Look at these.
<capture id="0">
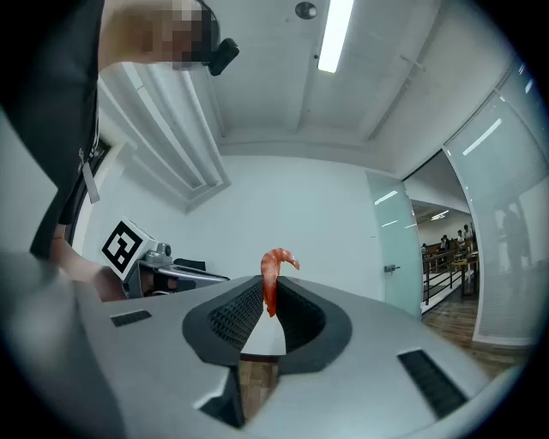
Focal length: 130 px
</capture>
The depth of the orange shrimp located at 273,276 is 0.10 m.
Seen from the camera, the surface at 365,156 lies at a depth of 2.08 m.
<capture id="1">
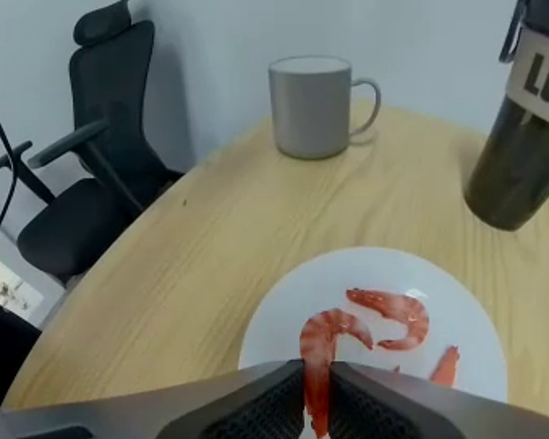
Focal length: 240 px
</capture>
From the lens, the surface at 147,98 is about 1.15 m away.
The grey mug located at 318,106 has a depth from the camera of 0.22 m.
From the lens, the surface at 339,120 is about 0.23 m away.
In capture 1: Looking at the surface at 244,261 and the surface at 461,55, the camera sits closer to the surface at 244,261.
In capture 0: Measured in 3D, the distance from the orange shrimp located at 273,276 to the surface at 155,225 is 1.46 m.
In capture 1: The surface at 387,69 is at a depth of 0.54 m.
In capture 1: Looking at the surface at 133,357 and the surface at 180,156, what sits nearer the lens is the surface at 133,357.
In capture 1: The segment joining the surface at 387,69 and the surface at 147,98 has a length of 1.11 m.
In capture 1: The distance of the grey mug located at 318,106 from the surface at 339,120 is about 0.03 m.
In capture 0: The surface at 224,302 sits 0.07 m from the camera.
